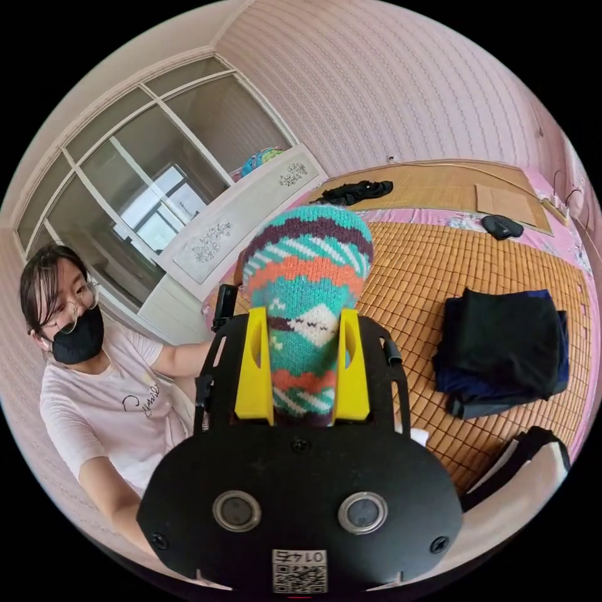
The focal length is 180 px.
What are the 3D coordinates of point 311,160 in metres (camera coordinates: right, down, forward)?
(0.114, -1.817, 1.730)

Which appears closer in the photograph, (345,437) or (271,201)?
(345,437)

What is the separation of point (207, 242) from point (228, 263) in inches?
11.52

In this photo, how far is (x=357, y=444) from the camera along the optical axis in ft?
0.141

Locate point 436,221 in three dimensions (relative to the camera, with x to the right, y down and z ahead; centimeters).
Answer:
(59.1, -38.0, 58.8)

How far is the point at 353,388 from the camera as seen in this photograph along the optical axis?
0.218 feet

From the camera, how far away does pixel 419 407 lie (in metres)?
0.310

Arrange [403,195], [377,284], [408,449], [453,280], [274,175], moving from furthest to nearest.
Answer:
[274,175]
[403,195]
[377,284]
[453,280]
[408,449]

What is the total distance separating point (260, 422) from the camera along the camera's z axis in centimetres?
5.8

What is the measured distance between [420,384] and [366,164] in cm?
211.3

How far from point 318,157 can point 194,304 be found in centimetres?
227.1

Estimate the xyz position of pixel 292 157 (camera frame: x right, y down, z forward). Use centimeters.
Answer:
(-11.9, -173.0, 160.4)

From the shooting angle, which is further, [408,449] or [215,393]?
[215,393]

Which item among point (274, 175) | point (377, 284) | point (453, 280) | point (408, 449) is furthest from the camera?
point (274, 175)

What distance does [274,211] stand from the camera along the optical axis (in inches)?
66.53

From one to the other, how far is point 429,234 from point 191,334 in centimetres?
214.9

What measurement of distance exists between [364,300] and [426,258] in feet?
0.935

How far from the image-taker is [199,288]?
1491 mm

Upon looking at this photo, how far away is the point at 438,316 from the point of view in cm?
40.1

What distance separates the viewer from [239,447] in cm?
4.2

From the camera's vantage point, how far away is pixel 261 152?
161.1cm

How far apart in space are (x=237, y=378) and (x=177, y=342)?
2.078m

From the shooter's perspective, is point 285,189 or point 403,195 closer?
point 403,195
